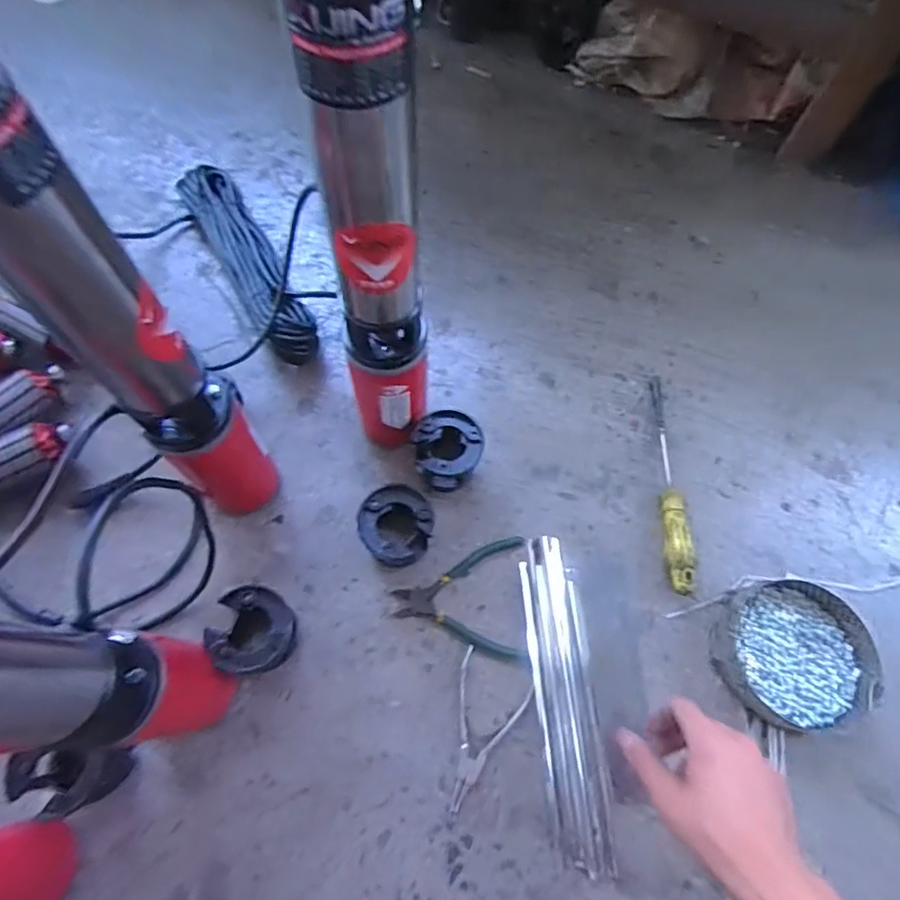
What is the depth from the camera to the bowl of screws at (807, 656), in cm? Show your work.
Opposite edges: (711, 658), (879, 659)
True size across the view ≈ 16.8 cm
Size in pixels = sqrt((879 - 711)^2 + (659 - 658)^2) = 168 px
Focal length ≈ 550 px
Depth = focal length * true size / size in pixels = 550 * 16.8 / 168 = 55.0 cm
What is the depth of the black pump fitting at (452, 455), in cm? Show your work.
Opposite edges: (447, 409), (447, 492)
True size across the view ≈ 9.0 cm
Size in pixels = 492 - 409 = 83 px
Depth = focal length * true size / size in pixels = 550 * 9.0 / 83 = 59.6 cm
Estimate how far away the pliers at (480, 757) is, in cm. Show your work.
Opposite edges: (532, 686), (450, 812)
True size across the view ≈ 14.1 cm
Size in pixels = sqrt((532 - 450)^2 + (812 - 686)^2) = 150 px
Depth = focal length * true size / size in pixels = 550 * 14.1 / 150 = 51.7 cm
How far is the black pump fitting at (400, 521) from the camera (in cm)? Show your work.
Opposite edges: (395, 483), (395, 568)
True size across the view ≈ 8.7 cm
Size in pixels = 568 - 483 = 85 px
Depth = focal length * true size / size in pixels = 550 * 8.7 / 85 = 56.3 cm
